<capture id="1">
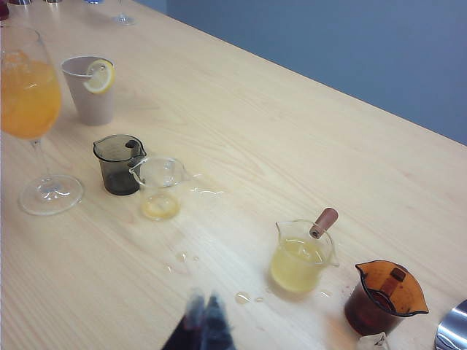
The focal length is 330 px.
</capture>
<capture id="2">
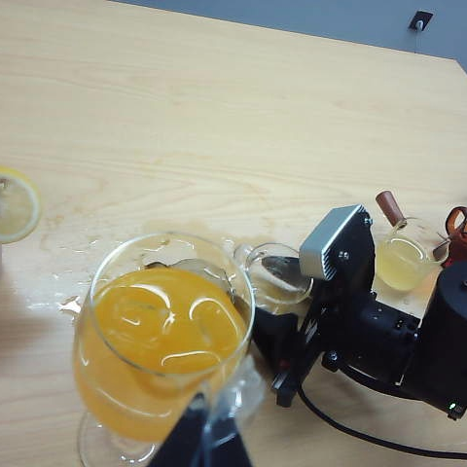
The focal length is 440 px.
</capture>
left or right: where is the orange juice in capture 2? left
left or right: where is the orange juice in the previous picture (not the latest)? left
